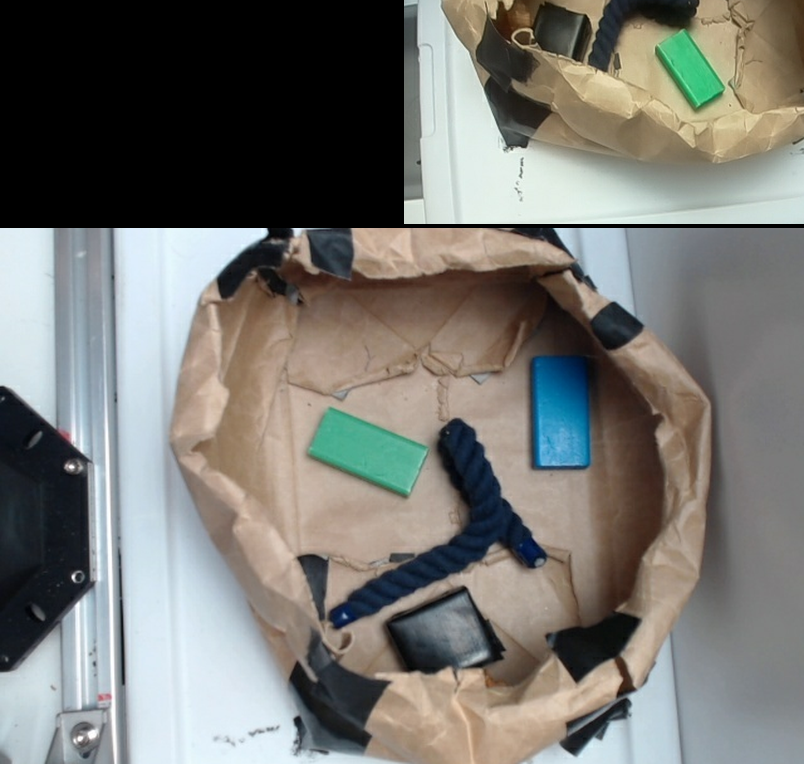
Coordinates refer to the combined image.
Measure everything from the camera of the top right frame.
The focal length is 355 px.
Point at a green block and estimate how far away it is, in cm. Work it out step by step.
Position in the image: (688, 67)
Opposite edges: (667, 37), (711, 101)
Size in the image = √((711 − 667)² + (101 − 37)²) = 78 px
Actual size ≈ 6.3 cm
Distance from the camera = focal length × actual size / size in the image = 355 × 6.3 / 78 = 28.7 cm
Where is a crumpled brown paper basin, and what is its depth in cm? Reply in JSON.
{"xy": [634, 117], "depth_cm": 17.9}
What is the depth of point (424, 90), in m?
0.305
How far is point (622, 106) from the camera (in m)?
0.177
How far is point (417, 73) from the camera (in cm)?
31.6
